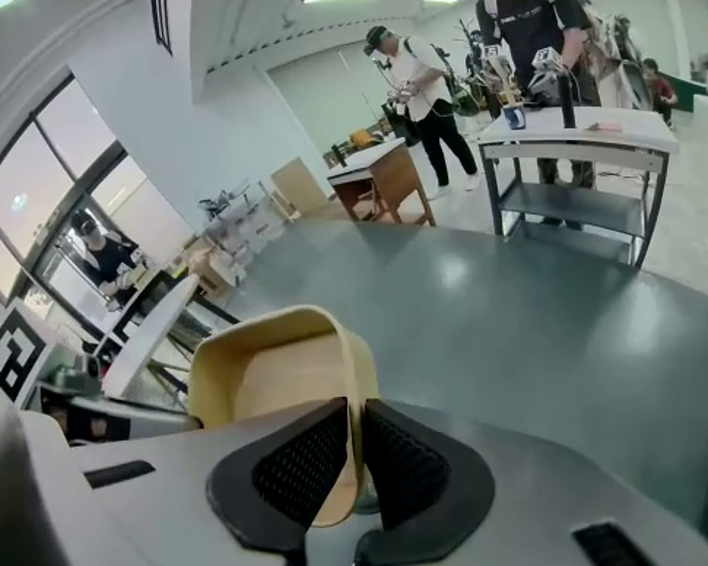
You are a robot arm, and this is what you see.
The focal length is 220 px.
The point at (444,238) and the point at (386,187): distance (m)? Use a full sentence. -> The distance from the point at (444,238) to the point at (386,187) is 0.55 m.
Compute the depth of the point at (386,187) in camera coordinates. (in m) Use a full sentence. -> Relative to the camera, the point at (386,187) sits at a depth of 1.39 m.
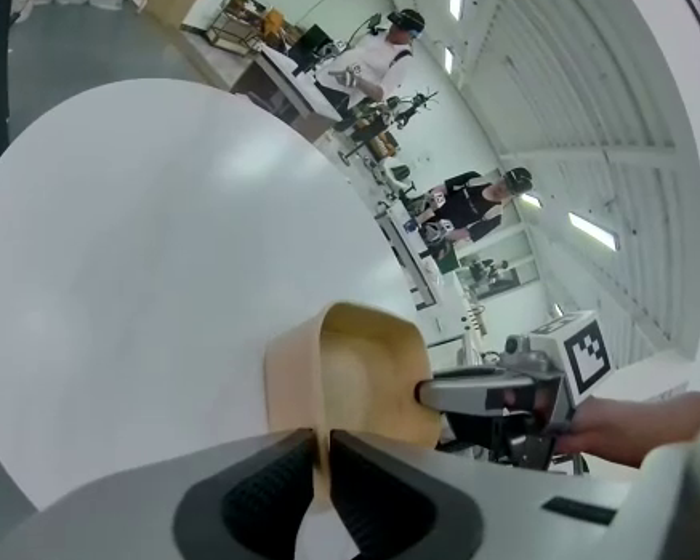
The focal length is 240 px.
The point at (449,311) and the point at (505,356): distance (m)? Use a full sentence. -> The distance from the point at (449,311) to the point at (505,356) is 4.37 m.
Compute the depth of the point at (505,356) in camera coordinates. (in m) Use a full sentence. -> Relative to the camera, the point at (505,356) sits at a depth of 0.23 m.
